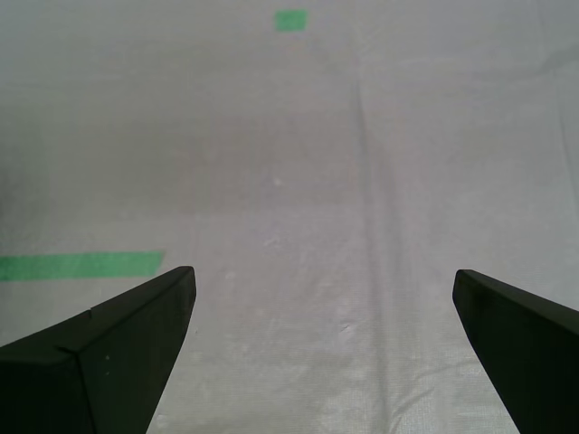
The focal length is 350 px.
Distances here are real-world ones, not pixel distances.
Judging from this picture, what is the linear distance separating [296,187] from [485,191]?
158 mm

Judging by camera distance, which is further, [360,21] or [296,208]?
[360,21]

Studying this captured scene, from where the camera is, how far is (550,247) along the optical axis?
28.3cm

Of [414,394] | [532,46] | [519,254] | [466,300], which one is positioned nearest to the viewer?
[466,300]

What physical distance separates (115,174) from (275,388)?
20.9 cm

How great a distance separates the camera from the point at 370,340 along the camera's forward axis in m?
0.263

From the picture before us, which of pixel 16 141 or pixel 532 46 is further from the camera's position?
pixel 532 46

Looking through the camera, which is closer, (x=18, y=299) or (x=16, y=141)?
(x=18, y=299)

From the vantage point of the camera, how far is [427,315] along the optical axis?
0.884ft

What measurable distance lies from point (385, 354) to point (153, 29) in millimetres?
339

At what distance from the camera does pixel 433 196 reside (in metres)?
0.288

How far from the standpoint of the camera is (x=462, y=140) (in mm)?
298

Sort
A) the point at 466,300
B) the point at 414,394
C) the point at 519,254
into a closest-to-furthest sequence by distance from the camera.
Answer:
the point at 466,300
the point at 414,394
the point at 519,254

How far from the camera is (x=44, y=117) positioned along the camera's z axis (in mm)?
290

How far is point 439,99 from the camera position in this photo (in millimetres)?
305

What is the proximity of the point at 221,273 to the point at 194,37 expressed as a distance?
211 mm

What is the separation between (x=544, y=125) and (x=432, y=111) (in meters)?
0.099

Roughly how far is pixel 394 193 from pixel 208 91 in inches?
7.09

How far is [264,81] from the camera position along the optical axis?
303mm

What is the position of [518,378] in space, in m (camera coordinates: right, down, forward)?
(0.052, 0.037, 0.080)

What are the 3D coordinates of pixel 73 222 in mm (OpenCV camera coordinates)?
(-174, 3, 272)

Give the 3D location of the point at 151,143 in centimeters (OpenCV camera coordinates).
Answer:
(-11.9, -6.2, 28.8)

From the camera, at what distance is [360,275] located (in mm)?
273
